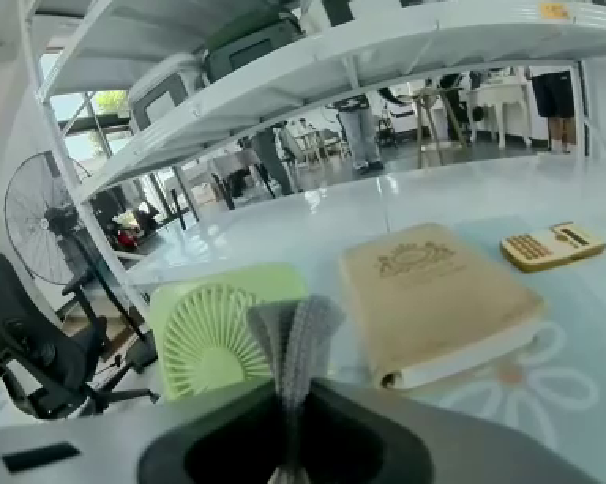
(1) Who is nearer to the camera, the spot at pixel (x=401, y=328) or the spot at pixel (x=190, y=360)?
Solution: the spot at pixel (x=190, y=360)
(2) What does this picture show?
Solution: A gripper reaches over a white table holding a green fan-like object, a tan book and a calculator, with a shelf above and a room with people and chairs behind.
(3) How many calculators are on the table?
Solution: One
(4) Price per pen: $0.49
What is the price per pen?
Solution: $0.49
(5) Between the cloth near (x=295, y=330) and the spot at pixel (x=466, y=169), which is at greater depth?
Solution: the spot at pixel (x=466, y=169)
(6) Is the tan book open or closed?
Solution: Closed
